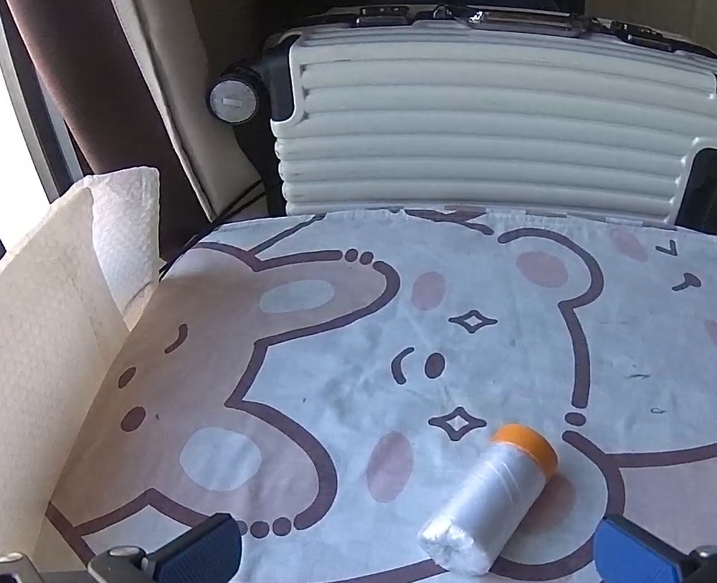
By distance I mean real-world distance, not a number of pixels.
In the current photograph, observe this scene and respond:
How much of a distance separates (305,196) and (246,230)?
7.1 centimetres

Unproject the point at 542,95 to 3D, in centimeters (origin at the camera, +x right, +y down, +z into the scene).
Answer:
(16.1, -18.7, 45.1)

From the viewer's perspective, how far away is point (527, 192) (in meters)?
0.521

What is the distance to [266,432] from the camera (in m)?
0.360

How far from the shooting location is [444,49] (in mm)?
442

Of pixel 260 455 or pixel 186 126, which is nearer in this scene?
pixel 260 455

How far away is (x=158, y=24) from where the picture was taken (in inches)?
16.15

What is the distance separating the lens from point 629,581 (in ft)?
0.322

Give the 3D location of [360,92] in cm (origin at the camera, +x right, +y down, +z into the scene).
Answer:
(-0.2, -18.7, 47.6)

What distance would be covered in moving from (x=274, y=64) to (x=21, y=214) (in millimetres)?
307

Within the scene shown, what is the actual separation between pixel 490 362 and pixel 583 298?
0.116 metres

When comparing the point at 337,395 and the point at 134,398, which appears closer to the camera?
the point at 337,395

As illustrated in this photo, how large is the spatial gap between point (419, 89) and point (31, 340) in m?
0.383

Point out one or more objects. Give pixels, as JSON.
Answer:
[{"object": "orange-capped plastic-film roll", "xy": [487, 506]}]

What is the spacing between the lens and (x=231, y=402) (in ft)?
1.267

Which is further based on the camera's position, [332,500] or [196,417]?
[196,417]

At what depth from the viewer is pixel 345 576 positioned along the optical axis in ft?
0.897

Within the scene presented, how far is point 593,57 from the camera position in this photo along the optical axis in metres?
0.421
